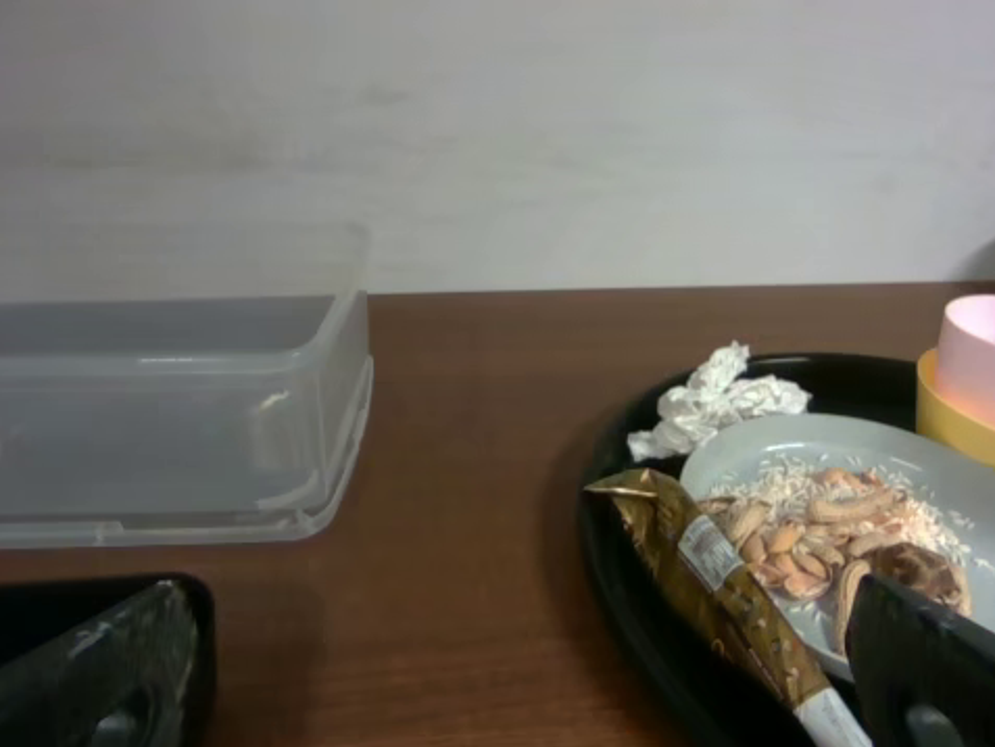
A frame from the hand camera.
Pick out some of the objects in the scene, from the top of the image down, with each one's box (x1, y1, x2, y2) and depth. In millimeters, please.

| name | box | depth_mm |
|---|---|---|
| crumpled white tissue | [628, 342, 811, 461] | 418 |
| brown snack wrapper | [586, 469, 830, 712] | 297 |
| peanut | [807, 490, 897, 524] | 349 |
| peanut | [728, 503, 770, 547] | 338 |
| peanut | [847, 530, 899, 557] | 324 |

